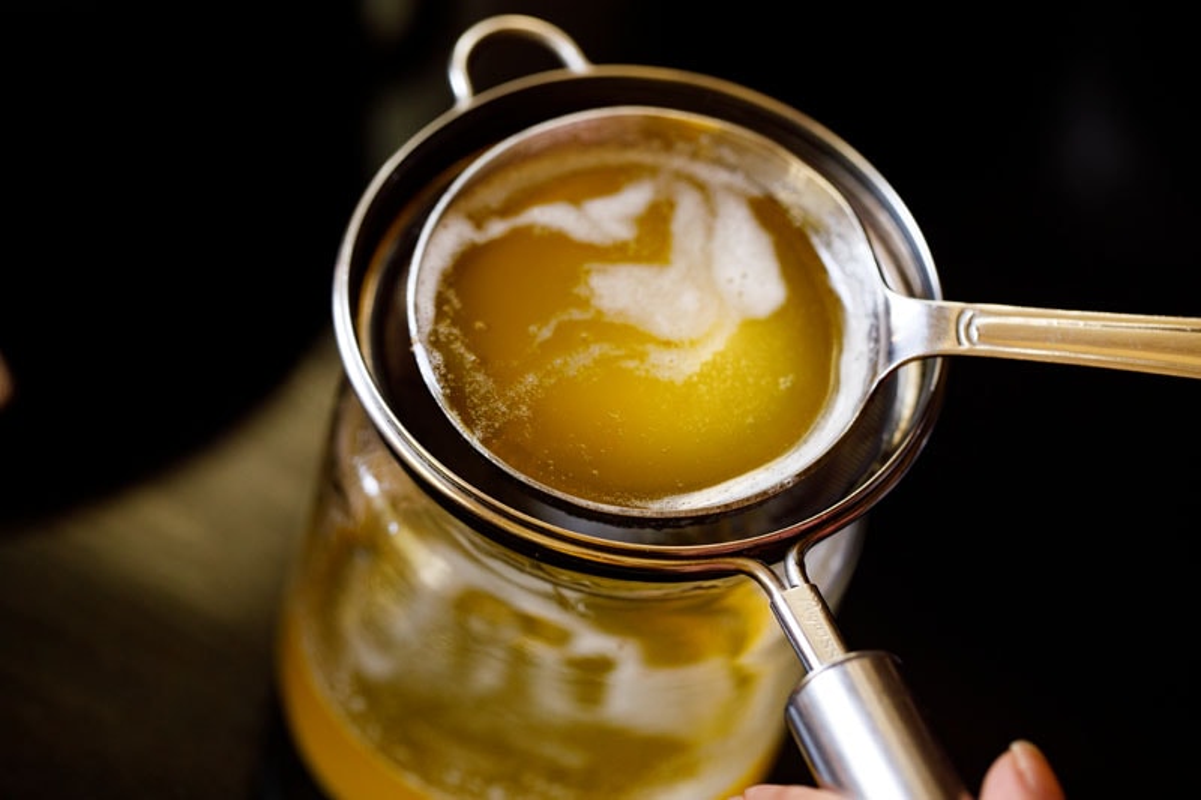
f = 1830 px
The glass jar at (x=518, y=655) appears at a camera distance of 33.0 cm.
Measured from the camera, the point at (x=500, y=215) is 30.6 cm away.
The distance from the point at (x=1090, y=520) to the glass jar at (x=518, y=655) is 15.4 cm.
